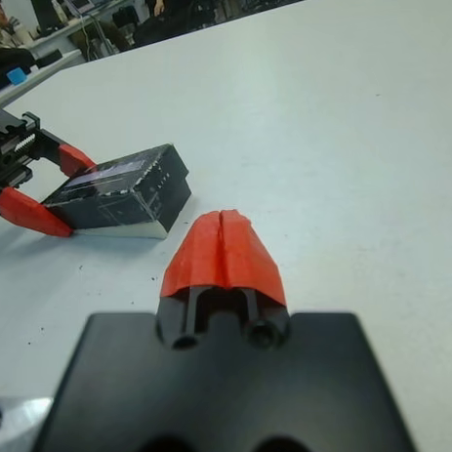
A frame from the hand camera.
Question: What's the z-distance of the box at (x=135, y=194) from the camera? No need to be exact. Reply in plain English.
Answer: The box at (x=135, y=194) is at a depth of 18 centimetres.

